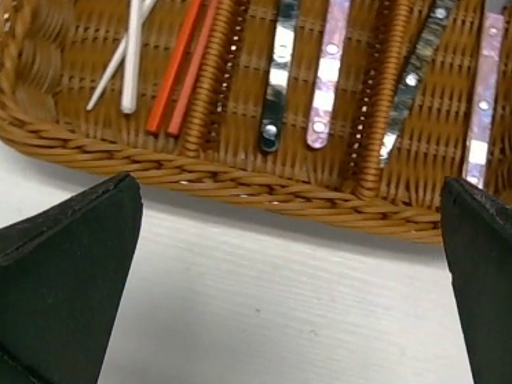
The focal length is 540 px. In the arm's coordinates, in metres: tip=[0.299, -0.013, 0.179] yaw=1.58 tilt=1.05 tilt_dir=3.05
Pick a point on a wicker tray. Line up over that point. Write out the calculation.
Wicker tray: pixel (22, 88)
Spot straight below the gripper: (260, 198)
Error right in the image ≈ -0.115 m
Error up in the image ≈ 0.052 m
Image right, in the arm's axes = (cos(yaw), sin(yaw)) = (cos(1.58), sin(1.58)) = (-0.009, 1.000)
Image up, in the arm's axes = (-sin(yaw), cos(yaw)) = (-1.000, -0.009)
Move = error right × image right + error up × image up = -0.115 × (-0.009, 1.000) + 0.052 × (-1.000, -0.009) = (-0.051, -0.115) m
Target = tip + move = (0.299, -0.013) + (-0.051, -0.115) = (0.248, -0.128) m
Length of the move = √((-0.051)² + (-0.115)²) = 0.126 m
Lined up already (within 0.02 m)? 0.126 ≥ 0.02, so no
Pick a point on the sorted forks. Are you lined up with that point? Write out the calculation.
Sorted forks: pixel (336, 0)
Spot straight below the gripper: (260, 198)
Error right in the image ≈ 0.045 m
Error up in the image ≈ 0.117 m
Image right, in the arm's axes = (cos(yaw), sin(yaw)) = (cos(1.58), sin(1.58)) = (-0.009, 1.000)
Image up, in the arm's axes = (-sin(yaw), cos(yaw)) = (-1.000, -0.009)
Move = error right × image right + error up × image up = 0.045 × (-0.009, 1.000) + 0.117 × (-1.000, -0.009) = (-0.117, 0.044) m
Target = tip + move = (0.299, -0.013) + (-0.117, 0.044) = (0.182, 0.031) m
Length of the move = √((-0.117)² + 0.044²) = 0.125 m
Lined up (within 0.02 m)? 0.125 ≥ 0.02, so no
